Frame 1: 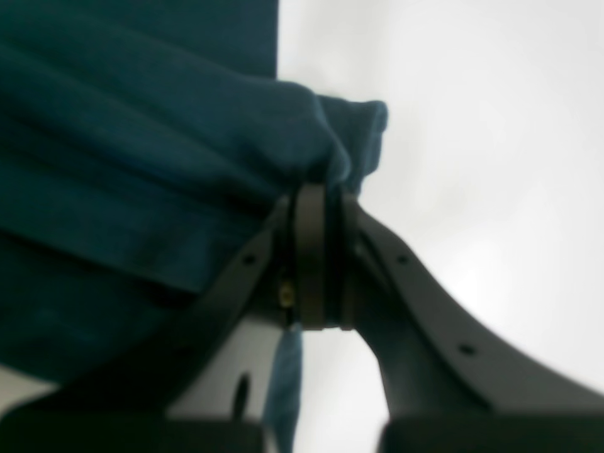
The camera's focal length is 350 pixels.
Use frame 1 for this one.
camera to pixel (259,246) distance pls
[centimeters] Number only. 9.0
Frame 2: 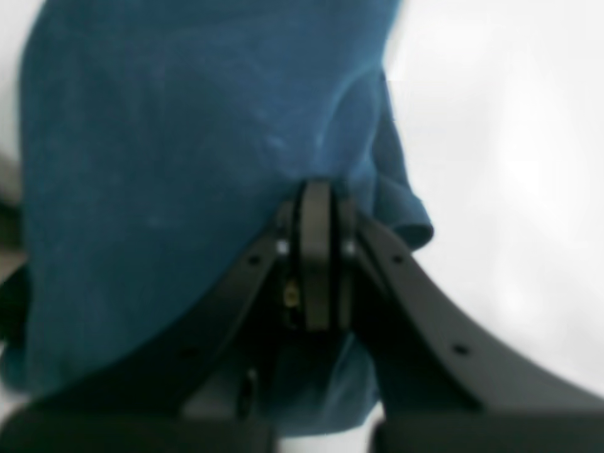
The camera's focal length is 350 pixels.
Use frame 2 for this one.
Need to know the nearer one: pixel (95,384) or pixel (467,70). pixel (95,384)
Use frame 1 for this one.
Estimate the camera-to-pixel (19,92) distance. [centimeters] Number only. 13.3
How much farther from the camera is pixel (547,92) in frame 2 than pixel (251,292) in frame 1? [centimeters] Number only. 5.5
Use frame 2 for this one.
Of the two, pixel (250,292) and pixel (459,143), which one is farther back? pixel (459,143)
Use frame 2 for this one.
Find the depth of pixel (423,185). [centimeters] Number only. 13.5
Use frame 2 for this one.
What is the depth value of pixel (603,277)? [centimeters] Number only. 11.5
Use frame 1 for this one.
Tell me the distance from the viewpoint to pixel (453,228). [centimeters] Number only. 18.7
